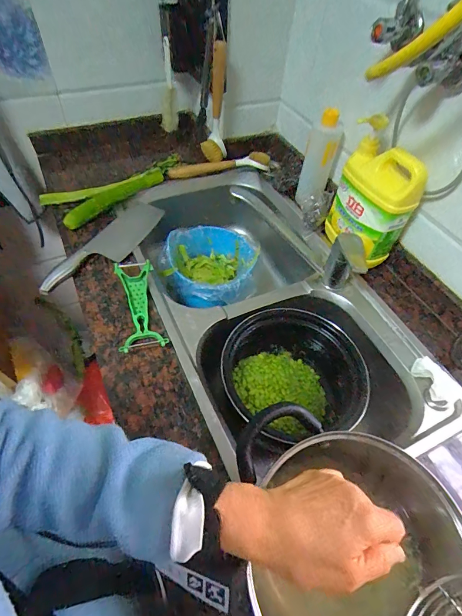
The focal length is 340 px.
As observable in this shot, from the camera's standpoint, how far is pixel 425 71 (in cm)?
45.3

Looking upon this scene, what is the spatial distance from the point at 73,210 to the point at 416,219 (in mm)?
696

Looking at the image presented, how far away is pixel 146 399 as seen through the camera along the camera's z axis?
0.50 metres

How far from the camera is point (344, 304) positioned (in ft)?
2.16

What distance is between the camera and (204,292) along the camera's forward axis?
0.71 m

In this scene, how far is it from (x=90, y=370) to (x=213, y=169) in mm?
885

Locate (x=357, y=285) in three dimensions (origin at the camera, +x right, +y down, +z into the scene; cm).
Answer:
(24.9, -4.3, 67.0)

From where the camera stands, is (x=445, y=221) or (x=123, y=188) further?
(x=123, y=188)

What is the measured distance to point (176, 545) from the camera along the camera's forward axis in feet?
0.73

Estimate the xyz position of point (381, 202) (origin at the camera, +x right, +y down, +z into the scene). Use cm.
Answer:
(25.7, -18.1, 58.1)

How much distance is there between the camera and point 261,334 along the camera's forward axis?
2.052ft

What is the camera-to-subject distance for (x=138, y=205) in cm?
80.6

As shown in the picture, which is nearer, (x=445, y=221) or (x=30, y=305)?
(x=445, y=221)

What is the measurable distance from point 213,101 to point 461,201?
23.56 inches

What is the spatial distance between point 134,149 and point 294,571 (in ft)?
3.43

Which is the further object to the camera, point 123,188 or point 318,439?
point 123,188

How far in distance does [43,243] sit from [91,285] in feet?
1.85

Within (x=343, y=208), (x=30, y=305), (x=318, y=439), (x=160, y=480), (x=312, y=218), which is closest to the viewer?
(x=160, y=480)

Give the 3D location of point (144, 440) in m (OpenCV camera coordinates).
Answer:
(-0.069, 0.105, 0.270)

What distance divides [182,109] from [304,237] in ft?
1.76

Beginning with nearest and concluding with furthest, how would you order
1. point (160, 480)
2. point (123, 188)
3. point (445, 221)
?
point (160, 480)
point (445, 221)
point (123, 188)

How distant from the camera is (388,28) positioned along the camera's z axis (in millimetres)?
496

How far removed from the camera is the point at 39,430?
10.02 inches
